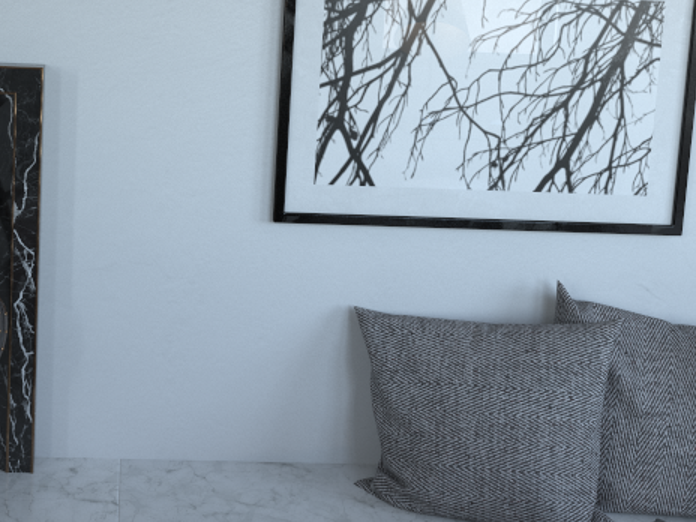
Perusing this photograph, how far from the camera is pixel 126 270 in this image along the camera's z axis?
251 cm

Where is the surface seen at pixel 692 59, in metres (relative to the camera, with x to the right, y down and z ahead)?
(0.65, -0.38, 2.56)

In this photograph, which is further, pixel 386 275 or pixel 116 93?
pixel 386 275

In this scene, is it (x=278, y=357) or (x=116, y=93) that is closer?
(x=116, y=93)

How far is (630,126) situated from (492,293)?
41 cm

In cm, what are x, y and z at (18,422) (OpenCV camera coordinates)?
(-62, 30, 247)

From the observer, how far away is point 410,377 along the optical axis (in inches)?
98.2

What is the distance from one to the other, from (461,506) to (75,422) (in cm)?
74

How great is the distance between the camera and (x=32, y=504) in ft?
7.78

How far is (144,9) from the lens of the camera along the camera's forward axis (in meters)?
2.39

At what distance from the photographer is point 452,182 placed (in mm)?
2552

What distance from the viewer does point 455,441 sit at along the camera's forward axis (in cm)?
245

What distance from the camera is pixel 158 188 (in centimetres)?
248

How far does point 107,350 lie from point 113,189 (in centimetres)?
31

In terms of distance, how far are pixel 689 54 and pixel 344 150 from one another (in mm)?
676

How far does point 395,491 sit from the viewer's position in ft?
8.22

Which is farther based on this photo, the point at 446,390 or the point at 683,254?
the point at 683,254

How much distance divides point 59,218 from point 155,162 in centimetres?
21

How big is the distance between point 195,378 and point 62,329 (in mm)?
276

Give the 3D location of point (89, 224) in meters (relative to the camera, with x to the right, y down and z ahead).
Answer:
(-0.49, -0.07, 2.48)

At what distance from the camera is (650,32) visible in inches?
100.0
